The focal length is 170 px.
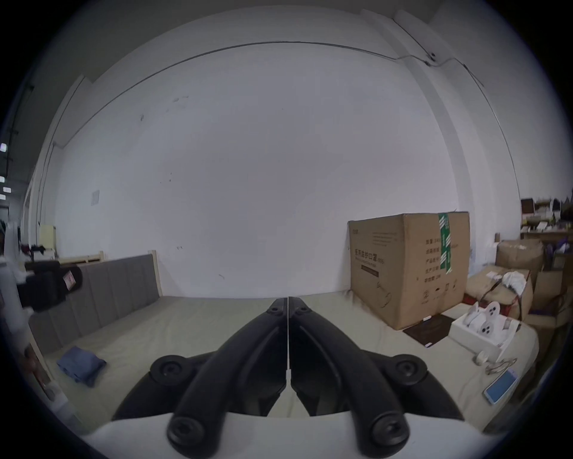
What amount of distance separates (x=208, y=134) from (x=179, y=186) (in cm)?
48.4

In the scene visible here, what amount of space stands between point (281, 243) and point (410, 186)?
1.208m

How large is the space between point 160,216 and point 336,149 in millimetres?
1495

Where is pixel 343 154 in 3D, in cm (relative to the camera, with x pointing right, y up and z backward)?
(43.7, 57.7, -117.7)

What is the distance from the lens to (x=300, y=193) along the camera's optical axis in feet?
3.833

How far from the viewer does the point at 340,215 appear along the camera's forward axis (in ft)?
3.853

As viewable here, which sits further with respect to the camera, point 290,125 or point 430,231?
point 290,125

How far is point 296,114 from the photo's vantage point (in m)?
1.173

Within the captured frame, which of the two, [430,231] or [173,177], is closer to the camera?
[430,231]

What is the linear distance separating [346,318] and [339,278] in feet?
1.454

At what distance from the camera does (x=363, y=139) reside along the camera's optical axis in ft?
3.873

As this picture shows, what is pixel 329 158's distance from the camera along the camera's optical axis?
3.855ft

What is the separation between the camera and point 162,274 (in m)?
1.123

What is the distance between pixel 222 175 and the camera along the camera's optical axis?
115.4 centimetres

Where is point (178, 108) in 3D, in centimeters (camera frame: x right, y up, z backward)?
(-105.9, 118.5, -114.9)

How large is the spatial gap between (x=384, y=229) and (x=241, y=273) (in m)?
0.946

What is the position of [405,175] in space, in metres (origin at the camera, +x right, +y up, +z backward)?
(1.036, 0.472, -1.186)

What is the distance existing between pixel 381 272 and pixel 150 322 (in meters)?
1.269

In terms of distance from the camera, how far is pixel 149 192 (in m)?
1.130

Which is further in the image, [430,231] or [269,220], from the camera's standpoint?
[269,220]

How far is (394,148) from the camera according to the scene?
1184 millimetres
